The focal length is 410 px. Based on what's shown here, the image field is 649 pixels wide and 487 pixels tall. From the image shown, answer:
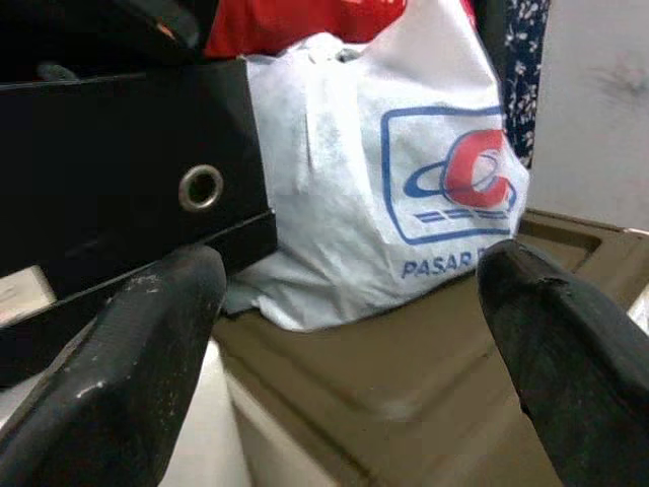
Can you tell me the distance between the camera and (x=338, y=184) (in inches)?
10.84

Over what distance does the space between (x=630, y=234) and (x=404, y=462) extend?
1.145 feet

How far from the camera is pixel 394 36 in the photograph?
301mm

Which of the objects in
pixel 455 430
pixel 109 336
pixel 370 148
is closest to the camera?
pixel 109 336

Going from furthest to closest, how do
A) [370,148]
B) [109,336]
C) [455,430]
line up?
1. [370,148]
2. [455,430]
3. [109,336]

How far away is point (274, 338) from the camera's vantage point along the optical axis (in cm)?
29.3

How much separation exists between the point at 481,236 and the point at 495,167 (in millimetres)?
57

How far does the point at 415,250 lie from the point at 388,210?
0.038 meters

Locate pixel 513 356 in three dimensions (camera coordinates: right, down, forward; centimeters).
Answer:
(3.8, 2.3, 8.3)

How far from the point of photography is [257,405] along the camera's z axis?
236 mm

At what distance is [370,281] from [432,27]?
0.604 ft

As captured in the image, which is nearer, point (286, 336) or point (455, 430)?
point (455, 430)

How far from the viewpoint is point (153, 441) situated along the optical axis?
2.60 inches

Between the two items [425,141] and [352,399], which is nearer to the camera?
[352,399]

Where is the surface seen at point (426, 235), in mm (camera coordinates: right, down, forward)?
(75, -7, 311)

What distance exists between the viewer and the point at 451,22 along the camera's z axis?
0.281 m

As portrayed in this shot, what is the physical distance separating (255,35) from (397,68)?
132 mm

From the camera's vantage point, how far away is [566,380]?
0.067 metres

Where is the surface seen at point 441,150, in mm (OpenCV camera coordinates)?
(85, -70, 306)

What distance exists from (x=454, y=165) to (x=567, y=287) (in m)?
0.255

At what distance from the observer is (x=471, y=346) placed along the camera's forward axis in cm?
29.1

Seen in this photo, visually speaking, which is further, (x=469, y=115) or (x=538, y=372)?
(x=469, y=115)

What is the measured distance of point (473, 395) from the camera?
24.5 centimetres
